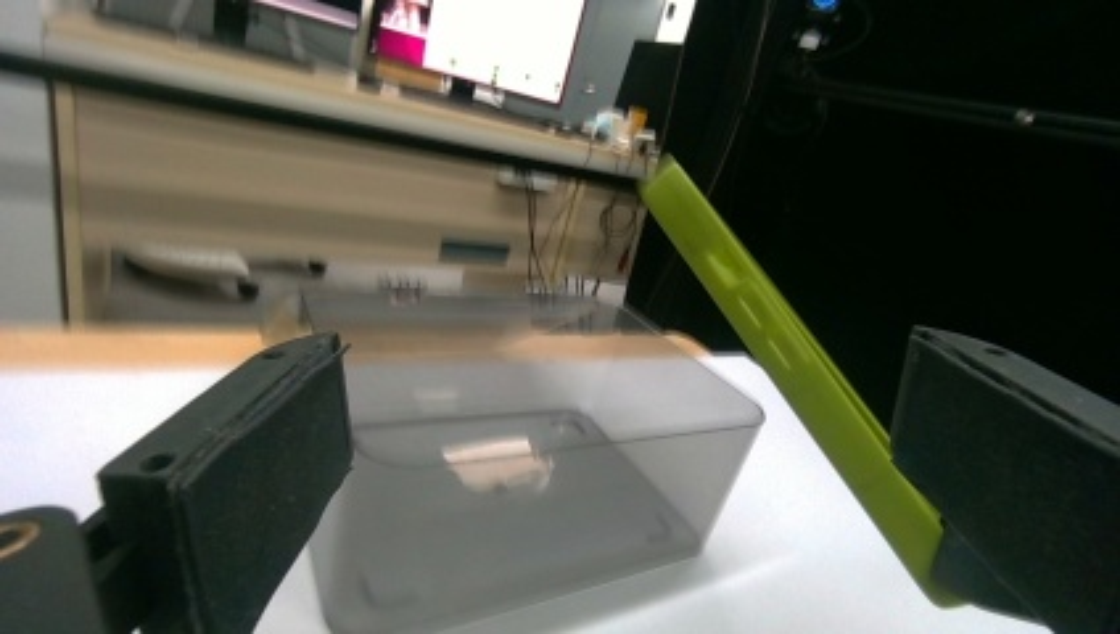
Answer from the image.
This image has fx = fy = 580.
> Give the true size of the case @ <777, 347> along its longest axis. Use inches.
5.0
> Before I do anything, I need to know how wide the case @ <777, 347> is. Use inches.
0.6
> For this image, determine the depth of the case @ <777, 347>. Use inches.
6.1
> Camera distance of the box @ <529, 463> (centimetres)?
23.8
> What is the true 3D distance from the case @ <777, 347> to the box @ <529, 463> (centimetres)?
12.2
